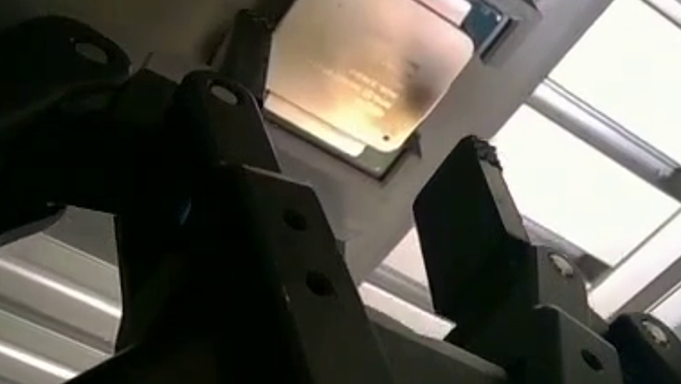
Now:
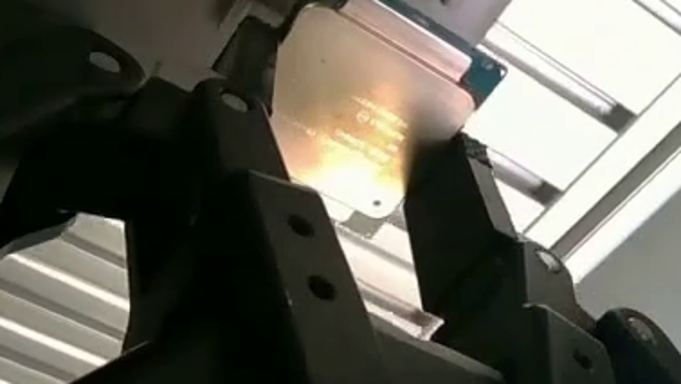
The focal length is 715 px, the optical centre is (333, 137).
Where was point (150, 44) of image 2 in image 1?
hidden
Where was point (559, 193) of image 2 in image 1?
[608, 269]
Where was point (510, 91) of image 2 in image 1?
[557, 156]
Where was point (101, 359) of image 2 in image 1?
out of view
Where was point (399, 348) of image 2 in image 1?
on the gripper
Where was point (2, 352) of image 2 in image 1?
out of view
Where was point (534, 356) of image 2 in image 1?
on the gripper
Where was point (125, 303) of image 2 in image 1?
out of view
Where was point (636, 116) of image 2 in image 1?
out of view
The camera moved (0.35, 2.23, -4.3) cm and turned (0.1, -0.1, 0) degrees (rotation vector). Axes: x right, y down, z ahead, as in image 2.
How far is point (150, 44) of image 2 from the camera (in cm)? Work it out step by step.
In image 1: hidden, so can't triangulate
Estimated depth: about 23.3 cm
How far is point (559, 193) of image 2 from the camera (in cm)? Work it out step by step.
In image 1: (608, 269)
Lens distortion: small
Without the rotation = (608, 269) rotated by (-0.1, 0.1, 0) degrees = (610, 270)
Parallax in y = 270 - 193 = 77 px
Pixels from centre = 270 - 137 = 133 px
Depth = (focal length * move down - pixels from centre * move ahead) / parallax = (715 * 2.23 - 133 * (-4.3)) / 77 = (1594.45 - (-571.9)) / 77 = 2166.35 / 77 = 28.1 cm
